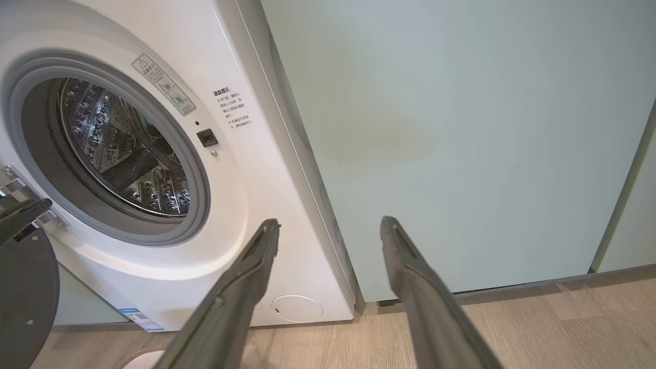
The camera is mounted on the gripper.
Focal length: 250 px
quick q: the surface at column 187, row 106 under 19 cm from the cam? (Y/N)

N.

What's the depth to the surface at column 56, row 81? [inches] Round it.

15 in.

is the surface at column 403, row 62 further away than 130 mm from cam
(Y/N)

Y.

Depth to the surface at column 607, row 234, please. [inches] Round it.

15 in.

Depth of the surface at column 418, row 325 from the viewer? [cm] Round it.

7 cm.

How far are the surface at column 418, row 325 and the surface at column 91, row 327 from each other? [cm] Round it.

118 cm.

